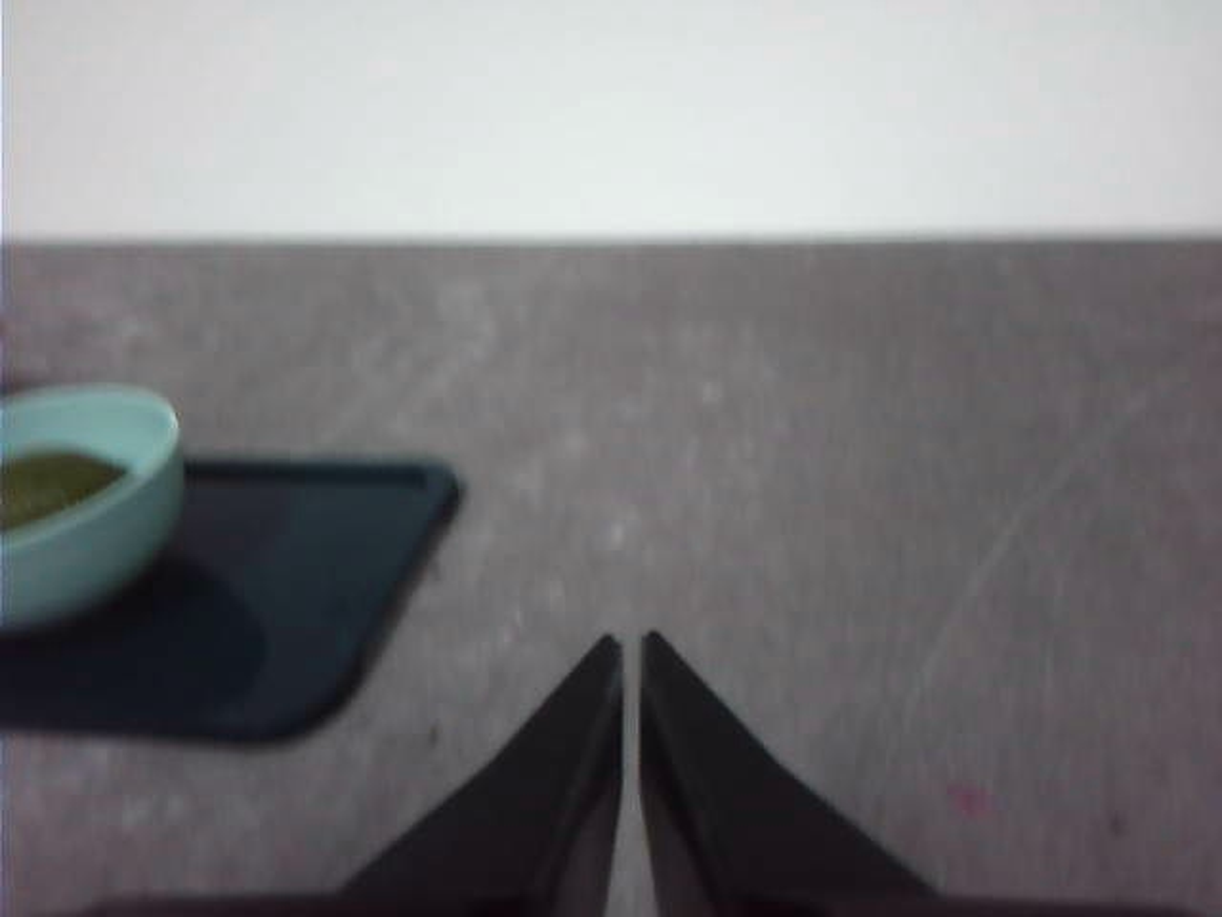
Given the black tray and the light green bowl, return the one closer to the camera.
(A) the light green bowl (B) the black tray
(A)
